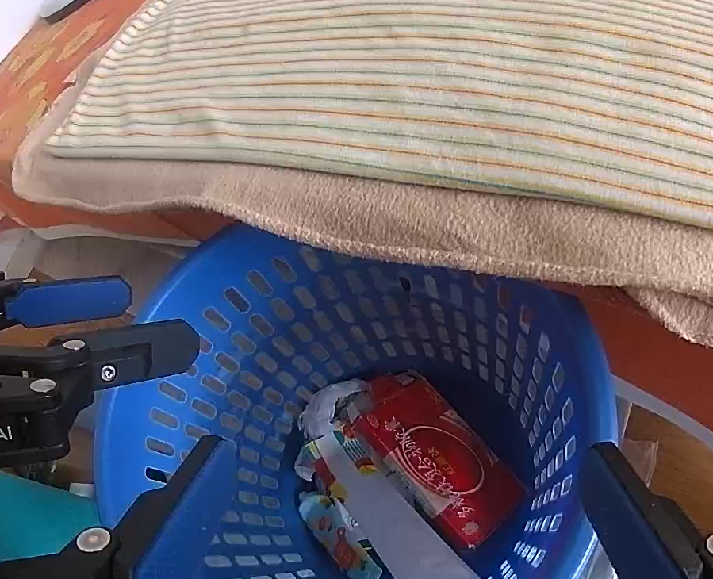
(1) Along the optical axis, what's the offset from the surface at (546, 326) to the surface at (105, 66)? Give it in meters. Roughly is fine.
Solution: 0.08 metres
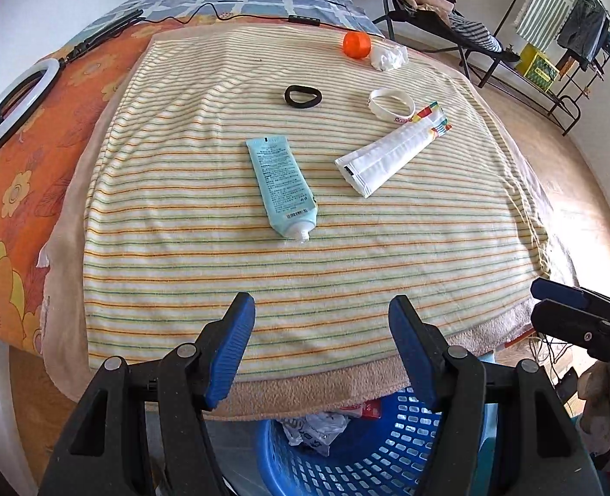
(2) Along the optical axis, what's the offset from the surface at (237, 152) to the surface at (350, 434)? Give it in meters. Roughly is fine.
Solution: 0.15 metres
